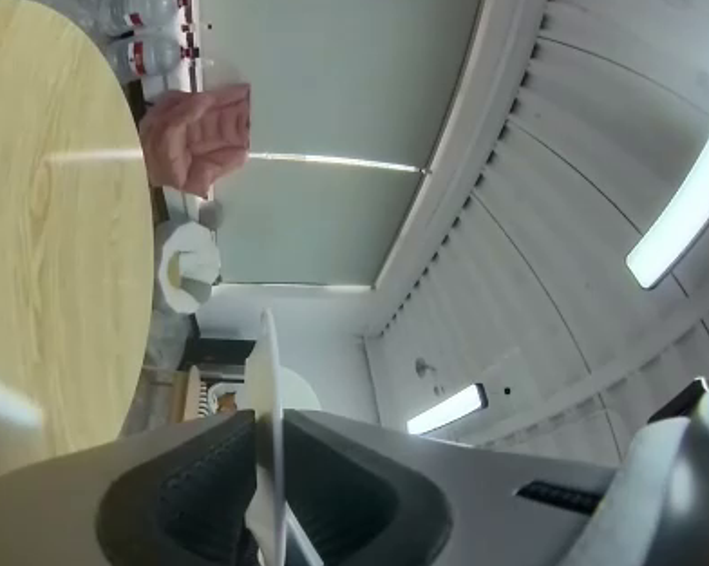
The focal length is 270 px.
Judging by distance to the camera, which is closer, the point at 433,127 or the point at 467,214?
the point at 433,127

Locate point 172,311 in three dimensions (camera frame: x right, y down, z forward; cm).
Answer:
(-147.9, 25.0, 190.2)

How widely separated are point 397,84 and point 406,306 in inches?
99.44

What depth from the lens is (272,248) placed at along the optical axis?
9.367 feet

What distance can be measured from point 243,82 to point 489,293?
8.393 ft

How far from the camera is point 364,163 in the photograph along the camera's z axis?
2398mm

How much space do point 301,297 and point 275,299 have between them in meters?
0.31

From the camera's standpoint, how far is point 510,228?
217.0cm

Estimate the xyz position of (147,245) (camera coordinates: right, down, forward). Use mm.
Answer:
(-411, -80, 440)

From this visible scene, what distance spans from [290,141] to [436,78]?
1305 millimetres

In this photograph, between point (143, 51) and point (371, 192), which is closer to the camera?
point (143, 51)

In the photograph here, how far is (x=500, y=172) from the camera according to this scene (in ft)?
7.32

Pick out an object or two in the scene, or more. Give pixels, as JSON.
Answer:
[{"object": "thin white plate", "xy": [270, 431]}]

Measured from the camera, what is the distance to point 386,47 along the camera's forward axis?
1.69 meters

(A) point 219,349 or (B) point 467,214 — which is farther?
(A) point 219,349

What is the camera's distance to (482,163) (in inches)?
92.77

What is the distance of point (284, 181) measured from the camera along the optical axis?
7.597ft

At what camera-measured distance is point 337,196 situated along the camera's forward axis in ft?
8.49
